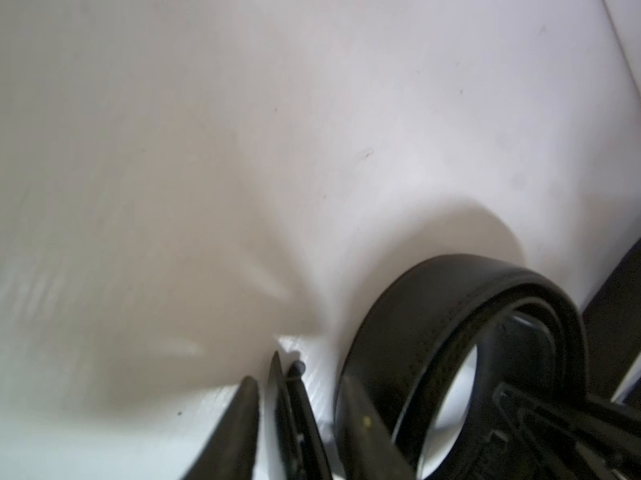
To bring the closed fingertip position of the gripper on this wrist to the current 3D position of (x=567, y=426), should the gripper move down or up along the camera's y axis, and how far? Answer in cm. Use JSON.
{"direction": "down", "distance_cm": 4.4}

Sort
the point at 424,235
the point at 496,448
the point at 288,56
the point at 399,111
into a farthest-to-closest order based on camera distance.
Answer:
the point at 496,448, the point at 424,235, the point at 399,111, the point at 288,56

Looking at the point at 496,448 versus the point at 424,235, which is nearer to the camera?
the point at 424,235

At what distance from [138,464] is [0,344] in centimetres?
5.9

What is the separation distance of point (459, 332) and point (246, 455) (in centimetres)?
8.4

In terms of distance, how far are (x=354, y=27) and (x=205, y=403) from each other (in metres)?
0.133

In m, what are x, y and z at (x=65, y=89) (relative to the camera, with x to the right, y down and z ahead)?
(-0.061, -0.034, 0.059)

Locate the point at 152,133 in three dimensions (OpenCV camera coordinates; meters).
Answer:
(-0.046, -0.027, 0.069)

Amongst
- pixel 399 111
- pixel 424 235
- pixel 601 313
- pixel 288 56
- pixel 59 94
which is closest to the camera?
pixel 59 94

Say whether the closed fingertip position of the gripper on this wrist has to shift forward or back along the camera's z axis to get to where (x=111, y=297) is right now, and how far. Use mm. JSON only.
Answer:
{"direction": "back", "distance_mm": 21}

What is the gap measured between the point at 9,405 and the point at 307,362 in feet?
0.307

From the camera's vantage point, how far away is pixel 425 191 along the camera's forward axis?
119mm

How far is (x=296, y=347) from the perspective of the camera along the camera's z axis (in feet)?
0.361

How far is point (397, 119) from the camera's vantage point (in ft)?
0.339

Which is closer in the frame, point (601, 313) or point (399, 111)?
point (399, 111)

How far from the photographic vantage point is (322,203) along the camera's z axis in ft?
0.321

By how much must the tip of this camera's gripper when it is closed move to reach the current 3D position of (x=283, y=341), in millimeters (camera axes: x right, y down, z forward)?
(-8, -12, 11)

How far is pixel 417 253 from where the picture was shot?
0.418 ft

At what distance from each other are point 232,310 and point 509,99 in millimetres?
149

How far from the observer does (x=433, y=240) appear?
130 millimetres

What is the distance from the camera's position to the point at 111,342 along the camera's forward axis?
0.077 m

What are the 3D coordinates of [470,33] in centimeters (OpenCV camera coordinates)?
(5.9, -7.7, 11.1)

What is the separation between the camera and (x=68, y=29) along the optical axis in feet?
0.187

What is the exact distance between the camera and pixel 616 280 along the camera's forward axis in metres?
0.229

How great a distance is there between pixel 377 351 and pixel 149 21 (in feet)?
0.411

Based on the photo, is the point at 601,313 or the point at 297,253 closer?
the point at 297,253

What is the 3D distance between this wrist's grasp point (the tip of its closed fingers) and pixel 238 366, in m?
0.025
